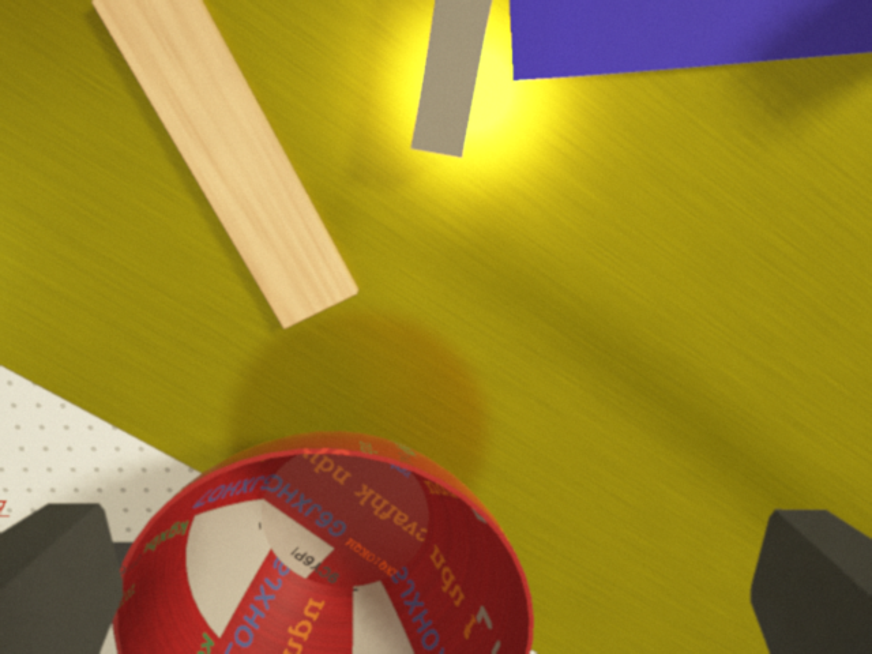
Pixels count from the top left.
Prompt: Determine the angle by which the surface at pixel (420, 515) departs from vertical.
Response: 89°

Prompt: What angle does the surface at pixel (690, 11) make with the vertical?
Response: 90°

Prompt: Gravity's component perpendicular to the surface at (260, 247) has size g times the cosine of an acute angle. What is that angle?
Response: 0°

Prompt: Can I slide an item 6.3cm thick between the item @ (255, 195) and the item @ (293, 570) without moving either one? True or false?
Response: false

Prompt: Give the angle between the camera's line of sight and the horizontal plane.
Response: 72°

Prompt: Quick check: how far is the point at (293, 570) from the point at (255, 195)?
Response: 14.7cm

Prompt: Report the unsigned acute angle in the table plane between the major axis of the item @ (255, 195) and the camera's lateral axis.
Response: 64°

